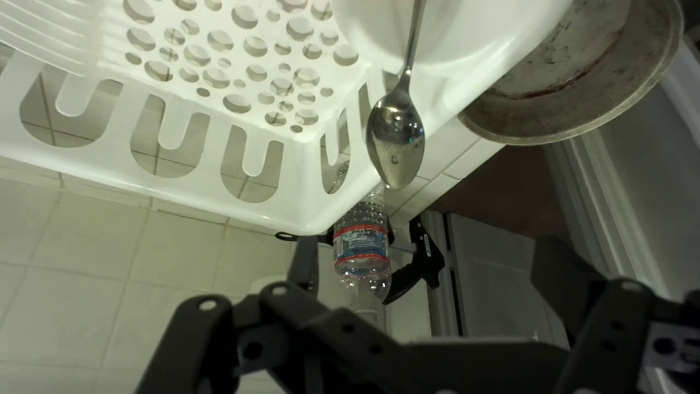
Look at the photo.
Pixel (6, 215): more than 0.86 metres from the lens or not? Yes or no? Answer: no
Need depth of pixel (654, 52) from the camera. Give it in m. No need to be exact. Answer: 0.31 metres
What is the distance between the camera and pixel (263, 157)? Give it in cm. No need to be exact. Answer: 43 centimetres
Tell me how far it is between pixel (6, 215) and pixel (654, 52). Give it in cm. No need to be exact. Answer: 73 centimetres
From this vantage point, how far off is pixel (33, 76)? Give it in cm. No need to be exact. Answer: 34 centimetres
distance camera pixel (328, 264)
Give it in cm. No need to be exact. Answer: 72 centimetres
